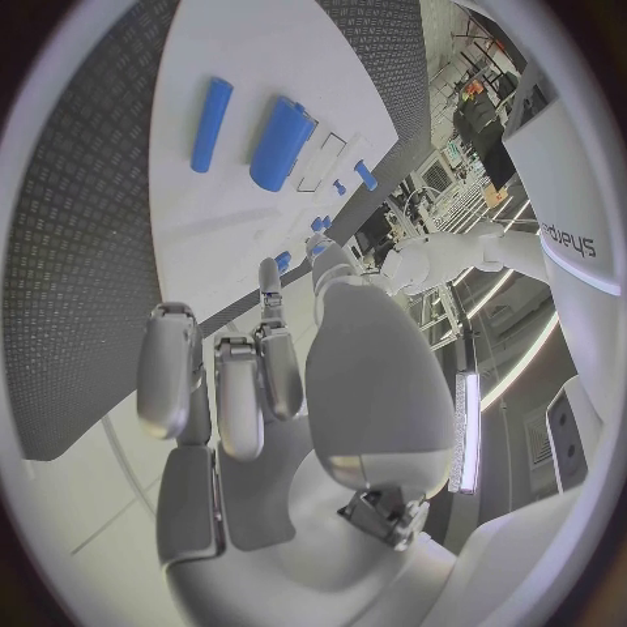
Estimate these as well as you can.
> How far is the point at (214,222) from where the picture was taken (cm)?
Roughly 16.0 centimeters from the viewpoint.
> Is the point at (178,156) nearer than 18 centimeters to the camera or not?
yes
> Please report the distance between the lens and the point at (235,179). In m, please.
Close to 0.137 meters.
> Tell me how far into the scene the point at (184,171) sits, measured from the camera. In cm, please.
9.5 centimeters from the camera.
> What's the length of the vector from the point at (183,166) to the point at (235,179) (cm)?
Roughly 5.4 centimeters.
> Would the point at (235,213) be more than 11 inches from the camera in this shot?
no
